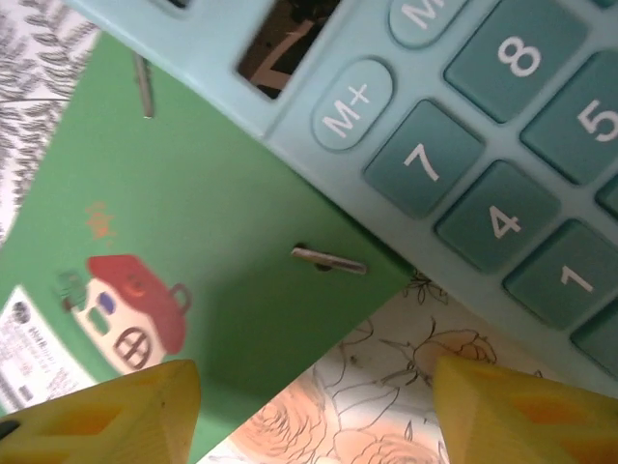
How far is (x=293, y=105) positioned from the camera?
72 millimetres

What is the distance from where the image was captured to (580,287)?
6.9 cm

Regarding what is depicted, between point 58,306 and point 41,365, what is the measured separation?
24 mm

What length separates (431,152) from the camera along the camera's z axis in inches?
2.72

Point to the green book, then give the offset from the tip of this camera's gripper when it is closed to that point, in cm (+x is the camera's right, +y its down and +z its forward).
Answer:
(194,222), offset (-2.9, -3.8, -0.3)

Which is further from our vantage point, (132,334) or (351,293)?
(132,334)

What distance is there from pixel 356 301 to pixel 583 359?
0.149 ft

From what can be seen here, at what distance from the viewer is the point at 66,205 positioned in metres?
0.102

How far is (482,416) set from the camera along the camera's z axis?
6.9 cm

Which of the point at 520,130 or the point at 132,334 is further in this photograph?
the point at 132,334

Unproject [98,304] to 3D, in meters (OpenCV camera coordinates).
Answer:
(-0.060, 0.020, 0.105)

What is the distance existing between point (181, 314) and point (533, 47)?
0.093 meters

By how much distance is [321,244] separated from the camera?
0.082 meters

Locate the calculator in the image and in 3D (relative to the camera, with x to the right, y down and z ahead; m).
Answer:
(463,145), at (0.027, -0.015, 0.068)

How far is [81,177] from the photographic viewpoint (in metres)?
0.099

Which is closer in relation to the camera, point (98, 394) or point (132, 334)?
point (98, 394)

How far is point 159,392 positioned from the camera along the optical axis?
7.3cm

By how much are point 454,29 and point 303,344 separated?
70 mm

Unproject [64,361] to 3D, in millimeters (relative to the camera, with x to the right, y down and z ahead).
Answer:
(-76, 39, 114)
